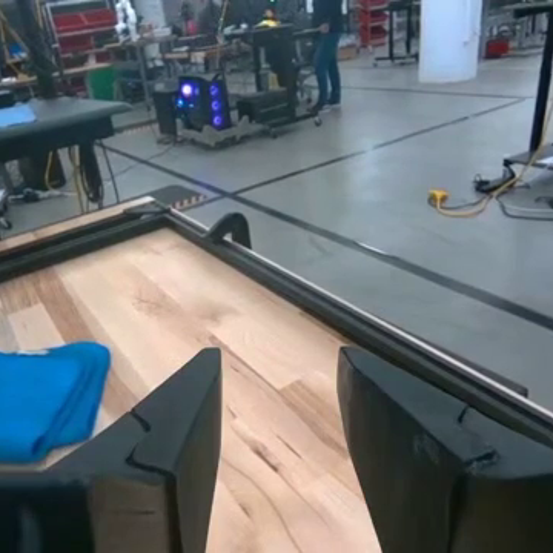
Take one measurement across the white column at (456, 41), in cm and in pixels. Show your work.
Real size: about 60.5 cm
Edge pixels: (422, 40), (478, 42)
Size in pixels = sqrt((478 - 422)^2 + (42 - 40)^2) = 56 px
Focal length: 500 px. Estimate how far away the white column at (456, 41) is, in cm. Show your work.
Distance = focal length * real size / size in pixels = 500 * 60.5 / 56 = 540.2 cm
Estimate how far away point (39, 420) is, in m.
0.413
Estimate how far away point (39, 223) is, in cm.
326.9
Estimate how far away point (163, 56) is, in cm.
536.6
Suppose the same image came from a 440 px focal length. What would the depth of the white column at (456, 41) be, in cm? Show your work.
Distance = focal length * real size / size in pixels = 440 * 60.5 / 56 = 475.4 cm
